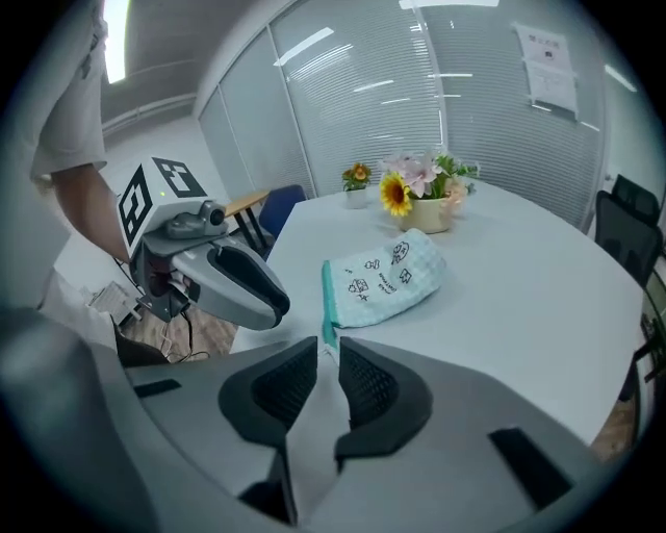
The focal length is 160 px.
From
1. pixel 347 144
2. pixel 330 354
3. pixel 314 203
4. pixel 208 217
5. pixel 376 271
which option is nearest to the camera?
pixel 208 217

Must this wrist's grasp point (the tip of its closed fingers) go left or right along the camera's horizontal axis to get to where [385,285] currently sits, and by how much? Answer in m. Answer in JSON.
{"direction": "right", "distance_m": 0.088}

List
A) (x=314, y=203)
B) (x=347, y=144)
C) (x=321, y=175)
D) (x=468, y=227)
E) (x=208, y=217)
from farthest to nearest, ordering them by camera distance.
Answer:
(x=321, y=175), (x=347, y=144), (x=314, y=203), (x=468, y=227), (x=208, y=217)

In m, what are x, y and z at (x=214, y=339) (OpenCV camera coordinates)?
(-1.025, 0.680, 1.134)

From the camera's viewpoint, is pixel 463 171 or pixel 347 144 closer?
pixel 463 171

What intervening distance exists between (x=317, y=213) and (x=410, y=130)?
0.849 meters

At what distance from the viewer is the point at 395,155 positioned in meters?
0.312

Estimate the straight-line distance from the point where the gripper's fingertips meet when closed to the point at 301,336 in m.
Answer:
0.111

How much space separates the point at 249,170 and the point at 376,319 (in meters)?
2.425

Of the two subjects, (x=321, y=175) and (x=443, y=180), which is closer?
(x=443, y=180)

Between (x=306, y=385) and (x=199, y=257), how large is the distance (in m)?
0.129

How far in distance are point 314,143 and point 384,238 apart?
50.16 inches

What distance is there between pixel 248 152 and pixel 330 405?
2.395m

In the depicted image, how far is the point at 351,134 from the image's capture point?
0.958m

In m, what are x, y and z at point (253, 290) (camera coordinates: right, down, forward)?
(-0.067, 0.024, 0.128)

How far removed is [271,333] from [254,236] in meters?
2.446

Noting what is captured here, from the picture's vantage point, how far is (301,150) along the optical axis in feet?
4.119

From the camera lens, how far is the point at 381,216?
0.454 metres

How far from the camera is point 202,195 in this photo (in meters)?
0.130

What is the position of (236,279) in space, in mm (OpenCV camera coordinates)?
(-80, 14, 123)

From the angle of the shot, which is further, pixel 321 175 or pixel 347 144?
pixel 321 175

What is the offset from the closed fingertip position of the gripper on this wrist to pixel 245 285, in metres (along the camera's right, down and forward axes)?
(-0.066, -0.034, 0.018)

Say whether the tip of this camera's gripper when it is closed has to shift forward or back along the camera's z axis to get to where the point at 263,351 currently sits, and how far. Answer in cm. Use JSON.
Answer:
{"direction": "back", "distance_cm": 2.7}

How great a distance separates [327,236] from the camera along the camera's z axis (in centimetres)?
41.6

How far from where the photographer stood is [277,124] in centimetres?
117.7

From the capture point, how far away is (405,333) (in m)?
0.173

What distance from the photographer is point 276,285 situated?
158 mm
